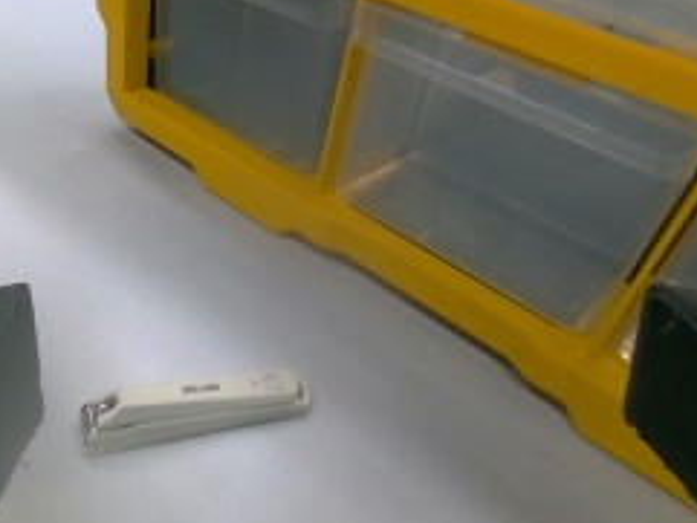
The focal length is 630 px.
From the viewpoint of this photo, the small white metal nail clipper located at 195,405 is 18.0 centimetres away.
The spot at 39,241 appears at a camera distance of 23.7 centimetres.
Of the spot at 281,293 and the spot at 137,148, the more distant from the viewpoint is the spot at 137,148.
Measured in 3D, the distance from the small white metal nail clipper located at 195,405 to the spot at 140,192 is 13.4 centimetres.
